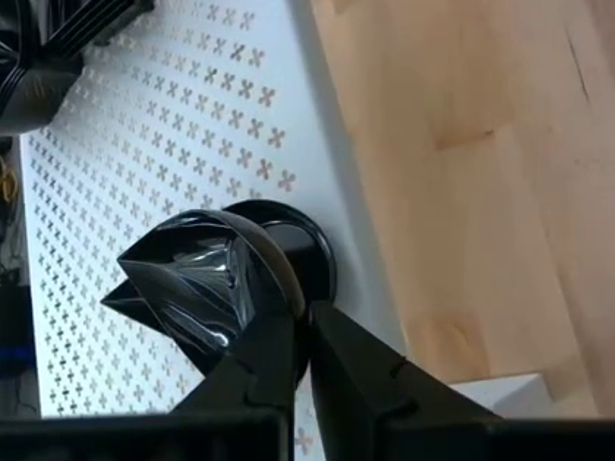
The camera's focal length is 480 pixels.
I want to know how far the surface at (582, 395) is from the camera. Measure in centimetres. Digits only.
23.9
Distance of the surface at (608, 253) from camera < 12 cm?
no
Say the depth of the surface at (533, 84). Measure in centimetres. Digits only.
26.1
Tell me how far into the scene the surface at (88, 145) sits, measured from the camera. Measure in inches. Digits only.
9.8
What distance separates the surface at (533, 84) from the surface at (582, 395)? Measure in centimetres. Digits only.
15.9
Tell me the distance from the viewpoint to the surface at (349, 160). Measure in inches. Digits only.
6.1
